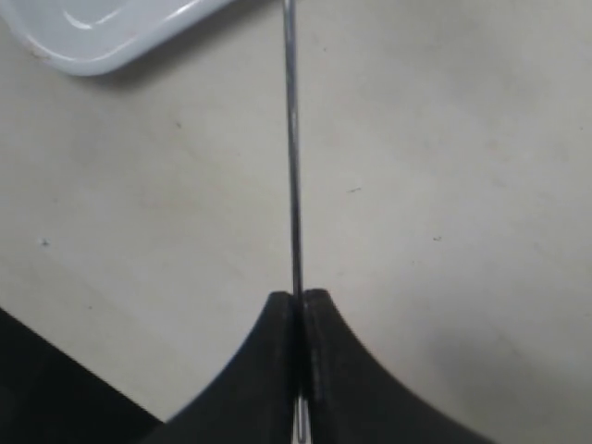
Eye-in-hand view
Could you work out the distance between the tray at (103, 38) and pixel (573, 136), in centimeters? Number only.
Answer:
18.3
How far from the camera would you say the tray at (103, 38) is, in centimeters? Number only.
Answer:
17.9
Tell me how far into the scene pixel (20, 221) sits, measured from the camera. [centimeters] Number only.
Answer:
21.5
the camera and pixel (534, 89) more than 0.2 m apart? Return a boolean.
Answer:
False
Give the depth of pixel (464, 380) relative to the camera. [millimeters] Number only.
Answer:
209
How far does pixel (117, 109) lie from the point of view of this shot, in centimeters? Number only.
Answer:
19.3
